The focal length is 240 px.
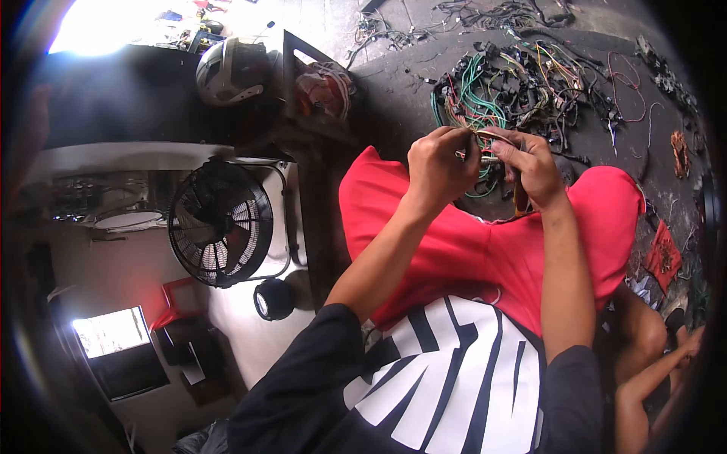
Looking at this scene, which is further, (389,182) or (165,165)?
(165,165)

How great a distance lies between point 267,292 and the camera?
1048 millimetres

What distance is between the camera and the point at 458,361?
0.808ft

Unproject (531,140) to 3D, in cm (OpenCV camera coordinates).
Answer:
(20.1, -10.3, 20.9)

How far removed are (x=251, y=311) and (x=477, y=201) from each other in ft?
5.388

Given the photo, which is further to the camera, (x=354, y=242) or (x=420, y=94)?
(x=420, y=94)

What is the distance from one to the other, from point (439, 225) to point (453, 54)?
0.837 metres

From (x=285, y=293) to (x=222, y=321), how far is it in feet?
4.635

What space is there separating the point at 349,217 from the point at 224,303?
6.488 ft

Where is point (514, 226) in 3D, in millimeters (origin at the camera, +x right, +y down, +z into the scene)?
(255, -2, 331)

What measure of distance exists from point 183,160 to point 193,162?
0.059 m

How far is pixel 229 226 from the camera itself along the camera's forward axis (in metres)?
0.900

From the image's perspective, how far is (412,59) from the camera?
32.23 inches

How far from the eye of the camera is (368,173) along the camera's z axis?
442 mm

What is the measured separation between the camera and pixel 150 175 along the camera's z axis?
0.858m

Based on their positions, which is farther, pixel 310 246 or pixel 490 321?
pixel 310 246

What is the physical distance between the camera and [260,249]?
1.123 meters

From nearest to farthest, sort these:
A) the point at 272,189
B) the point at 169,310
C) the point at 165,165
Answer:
1. the point at 165,165
2. the point at 272,189
3. the point at 169,310

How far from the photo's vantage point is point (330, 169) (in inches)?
39.81

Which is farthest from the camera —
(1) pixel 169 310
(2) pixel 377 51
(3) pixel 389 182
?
(1) pixel 169 310

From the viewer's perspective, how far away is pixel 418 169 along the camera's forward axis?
0.264 m

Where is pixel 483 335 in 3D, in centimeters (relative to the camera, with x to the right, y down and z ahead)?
(17.4, 15.4, 27.5)

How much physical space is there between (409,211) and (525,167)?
0.152m
